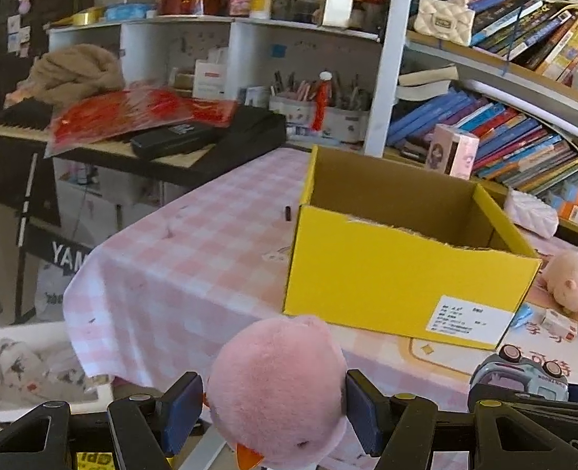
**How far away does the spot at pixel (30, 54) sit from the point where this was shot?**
149.4 cm

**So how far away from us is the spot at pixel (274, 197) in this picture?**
63.2 cm

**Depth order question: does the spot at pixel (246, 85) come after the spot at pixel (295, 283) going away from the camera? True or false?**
true

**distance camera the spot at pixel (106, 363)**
51.4 cm

